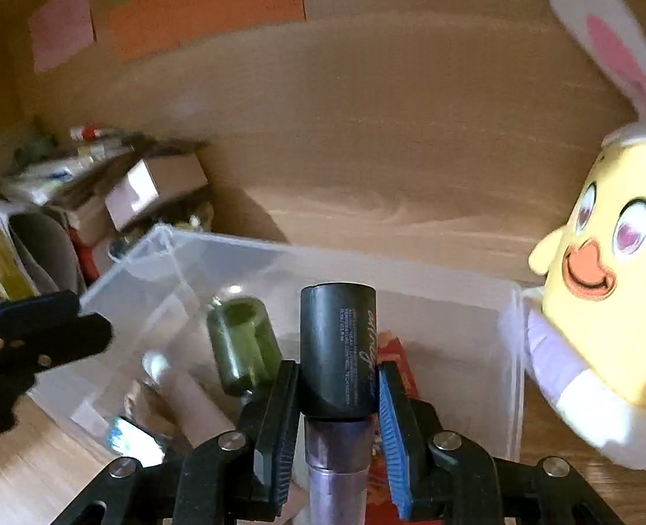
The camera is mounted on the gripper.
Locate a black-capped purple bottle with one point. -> (339, 358)
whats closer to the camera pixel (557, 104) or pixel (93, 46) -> Pixel (557, 104).
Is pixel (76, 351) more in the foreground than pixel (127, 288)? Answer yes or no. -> Yes.
